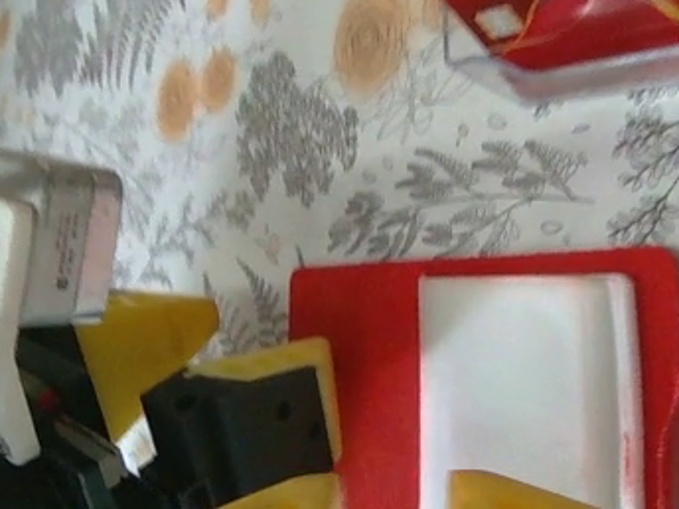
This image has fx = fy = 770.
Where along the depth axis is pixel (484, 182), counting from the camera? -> 224 mm
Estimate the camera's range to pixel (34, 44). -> 563 mm
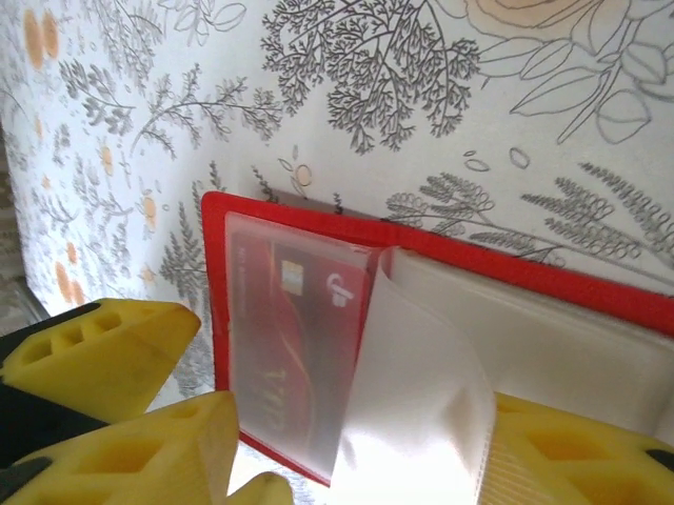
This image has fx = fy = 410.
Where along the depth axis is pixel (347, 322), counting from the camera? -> 125 mm
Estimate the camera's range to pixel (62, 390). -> 146 mm
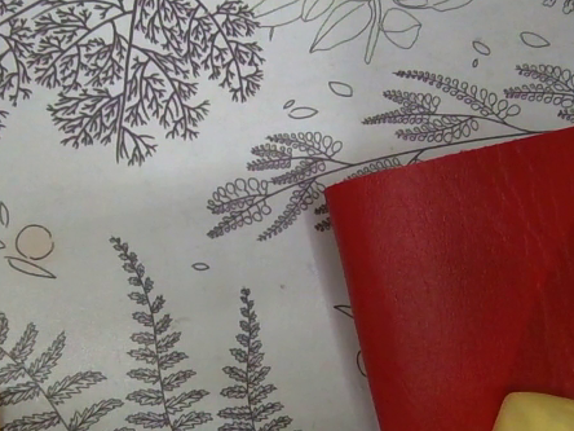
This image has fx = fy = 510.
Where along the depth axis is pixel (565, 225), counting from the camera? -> 101 mm
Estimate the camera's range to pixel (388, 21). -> 118 mm
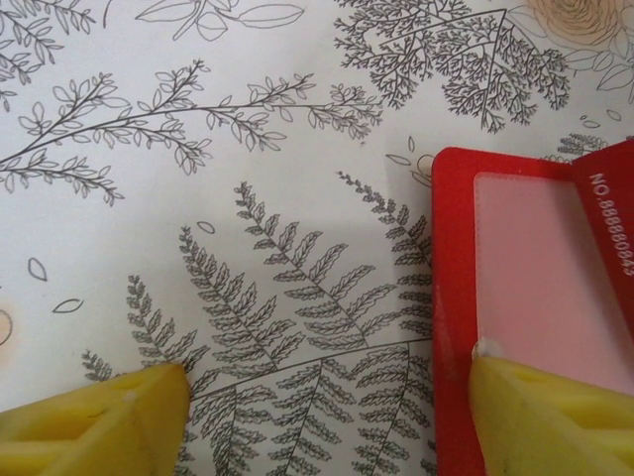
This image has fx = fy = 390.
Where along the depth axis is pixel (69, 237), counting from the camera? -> 100 mm
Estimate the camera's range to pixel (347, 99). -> 118 mm
